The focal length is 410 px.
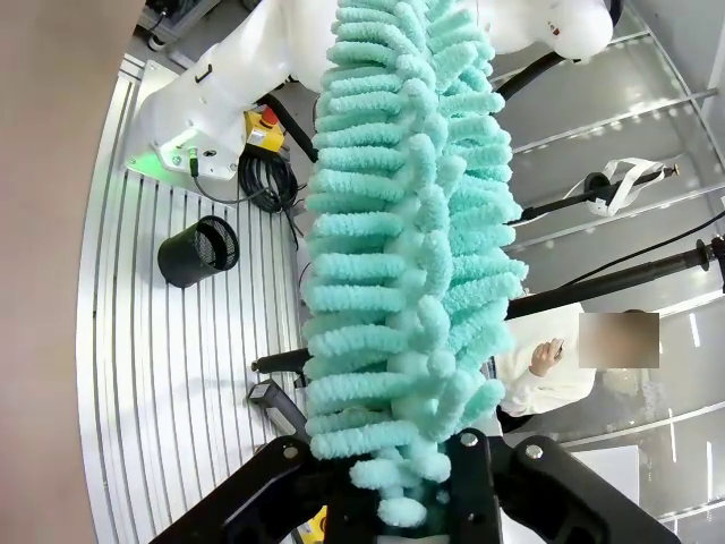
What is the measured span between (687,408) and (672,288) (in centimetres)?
78.5

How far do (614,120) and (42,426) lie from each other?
3.26 metres

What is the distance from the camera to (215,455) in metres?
0.45

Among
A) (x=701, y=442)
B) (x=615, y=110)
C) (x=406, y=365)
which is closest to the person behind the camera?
(x=406, y=365)

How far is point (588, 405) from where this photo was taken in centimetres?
225.6

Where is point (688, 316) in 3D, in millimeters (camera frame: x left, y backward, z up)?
(-2026, -2061, -151)

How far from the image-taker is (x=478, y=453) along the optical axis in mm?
95

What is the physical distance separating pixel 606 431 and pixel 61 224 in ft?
9.06

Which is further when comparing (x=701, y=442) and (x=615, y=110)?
(x=615, y=110)

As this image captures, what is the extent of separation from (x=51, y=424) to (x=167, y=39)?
1.60 meters

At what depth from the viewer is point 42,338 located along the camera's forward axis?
0.28 metres

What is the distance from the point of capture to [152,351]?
0.42 metres

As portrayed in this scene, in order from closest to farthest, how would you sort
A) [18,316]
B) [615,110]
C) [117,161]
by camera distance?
[18,316] < [117,161] < [615,110]

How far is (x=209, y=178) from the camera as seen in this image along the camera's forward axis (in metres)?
0.53

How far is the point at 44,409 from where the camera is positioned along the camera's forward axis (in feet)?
0.88

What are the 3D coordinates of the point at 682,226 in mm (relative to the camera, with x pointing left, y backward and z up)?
(-2179, -2254, 468)

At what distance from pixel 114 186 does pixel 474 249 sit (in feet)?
1.57

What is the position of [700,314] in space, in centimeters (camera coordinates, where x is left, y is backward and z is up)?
(-212.0, -202.7, -13.8)

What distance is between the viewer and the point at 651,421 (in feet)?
6.80

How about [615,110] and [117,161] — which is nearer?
[117,161]

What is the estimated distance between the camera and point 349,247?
10.2cm

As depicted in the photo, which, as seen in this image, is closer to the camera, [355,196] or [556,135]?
[355,196]

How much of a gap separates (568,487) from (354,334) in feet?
0.20
